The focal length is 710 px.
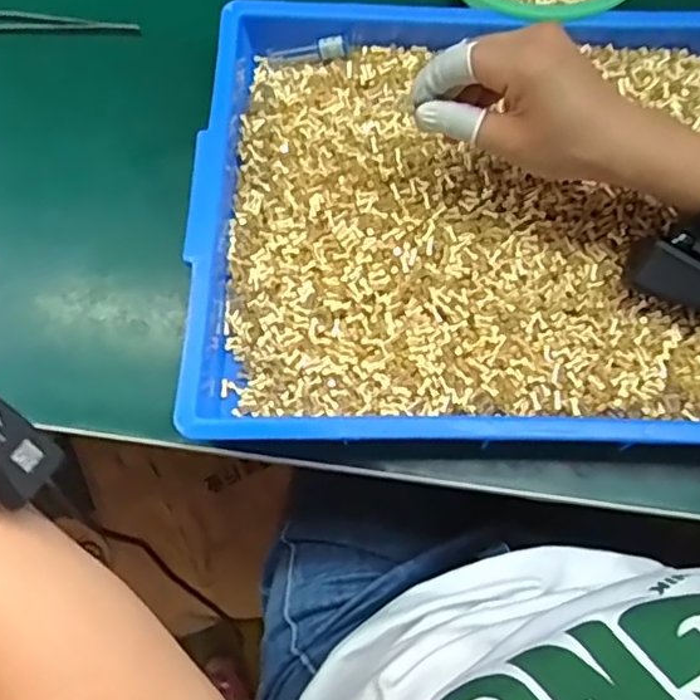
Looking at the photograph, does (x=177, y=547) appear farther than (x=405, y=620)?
Yes

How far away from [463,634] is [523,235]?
23.0cm

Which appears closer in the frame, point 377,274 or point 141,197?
point 377,274

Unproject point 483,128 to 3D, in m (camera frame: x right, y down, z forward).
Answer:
(0.070, -0.117, 0.365)

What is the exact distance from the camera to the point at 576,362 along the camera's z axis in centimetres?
40.2

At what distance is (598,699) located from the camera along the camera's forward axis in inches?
9.85

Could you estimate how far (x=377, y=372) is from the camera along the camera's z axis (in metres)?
0.404

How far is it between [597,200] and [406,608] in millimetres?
277

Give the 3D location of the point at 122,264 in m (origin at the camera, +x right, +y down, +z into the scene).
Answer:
(-0.147, -0.056, 0.465)

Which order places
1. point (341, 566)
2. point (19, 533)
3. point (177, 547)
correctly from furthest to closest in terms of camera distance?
point (177, 547) → point (341, 566) → point (19, 533)

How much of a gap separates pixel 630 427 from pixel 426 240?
0.520ft

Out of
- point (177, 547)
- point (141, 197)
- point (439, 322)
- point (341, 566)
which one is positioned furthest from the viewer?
point (177, 547)

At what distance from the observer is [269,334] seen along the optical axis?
1.393 feet

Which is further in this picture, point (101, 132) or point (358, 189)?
point (101, 132)

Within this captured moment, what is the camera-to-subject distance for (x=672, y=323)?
40.5 centimetres

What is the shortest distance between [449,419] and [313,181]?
171mm

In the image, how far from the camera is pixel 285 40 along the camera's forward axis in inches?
19.04

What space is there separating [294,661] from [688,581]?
0.968ft

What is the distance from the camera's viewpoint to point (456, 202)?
0.435 m

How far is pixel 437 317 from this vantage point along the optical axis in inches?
16.01

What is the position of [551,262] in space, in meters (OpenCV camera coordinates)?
(0.121, -0.053, 0.417)

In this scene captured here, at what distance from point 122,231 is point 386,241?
178 millimetres

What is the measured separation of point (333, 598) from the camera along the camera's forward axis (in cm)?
51.8
